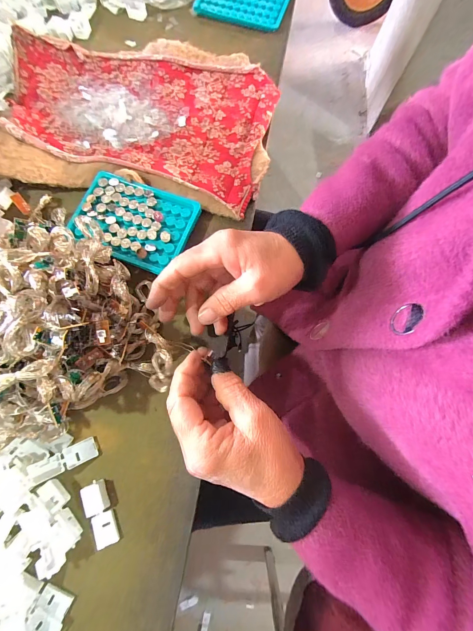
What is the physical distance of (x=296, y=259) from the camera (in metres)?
0.232

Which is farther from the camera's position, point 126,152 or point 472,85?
point 126,152

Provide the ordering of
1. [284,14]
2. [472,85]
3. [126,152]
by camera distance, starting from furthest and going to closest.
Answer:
[284,14], [126,152], [472,85]

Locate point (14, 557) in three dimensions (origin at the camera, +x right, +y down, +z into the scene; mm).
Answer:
(-188, 204, 226)

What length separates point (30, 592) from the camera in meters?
0.224

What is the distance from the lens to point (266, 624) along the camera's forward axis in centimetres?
79.2

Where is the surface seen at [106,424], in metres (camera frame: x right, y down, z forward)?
(-0.132, 0.110, 0.275)

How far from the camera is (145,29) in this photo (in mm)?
421

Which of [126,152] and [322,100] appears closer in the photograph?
[126,152]

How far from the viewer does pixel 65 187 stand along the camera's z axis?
1.103 ft

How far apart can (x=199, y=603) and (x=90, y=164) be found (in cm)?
113.1

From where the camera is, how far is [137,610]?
0.239 metres

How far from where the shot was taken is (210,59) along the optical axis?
0.379m

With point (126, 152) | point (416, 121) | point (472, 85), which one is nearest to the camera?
point (472, 85)

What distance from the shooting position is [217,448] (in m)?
0.191

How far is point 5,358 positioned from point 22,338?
2.2 centimetres

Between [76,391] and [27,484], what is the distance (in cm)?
10.5

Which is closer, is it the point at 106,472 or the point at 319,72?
the point at 106,472

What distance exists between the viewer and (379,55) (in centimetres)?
114.3

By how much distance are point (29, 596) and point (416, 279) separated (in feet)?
1.362

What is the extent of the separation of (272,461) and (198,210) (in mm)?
263

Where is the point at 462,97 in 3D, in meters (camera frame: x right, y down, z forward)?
(0.185, -0.180, 0.235)

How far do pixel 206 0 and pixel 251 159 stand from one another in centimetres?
28.5
